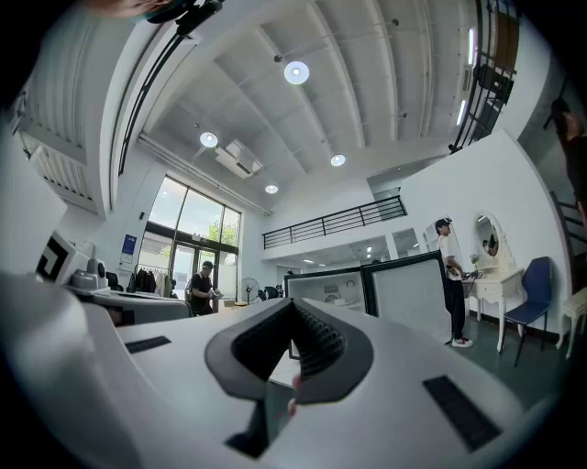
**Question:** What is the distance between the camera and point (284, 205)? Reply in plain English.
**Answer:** The distance between the lens and point (284, 205) is 6.08m.

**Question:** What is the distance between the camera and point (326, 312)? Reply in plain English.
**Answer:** The distance between the lens and point (326, 312) is 0.08m.

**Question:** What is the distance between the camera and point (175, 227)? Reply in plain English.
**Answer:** The distance between the lens and point (175, 227) is 3.40m.

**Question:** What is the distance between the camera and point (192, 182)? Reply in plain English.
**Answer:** The distance between the lens and point (192, 182) is 3.79m.

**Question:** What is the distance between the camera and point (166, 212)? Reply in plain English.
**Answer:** The distance between the lens and point (166, 212) is 3.23m.

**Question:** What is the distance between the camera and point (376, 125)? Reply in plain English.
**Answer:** The distance between the lens and point (376, 125) is 3.74m.

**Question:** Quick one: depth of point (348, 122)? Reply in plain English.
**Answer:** The camera is separated from point (348, 122) by 3.74m.

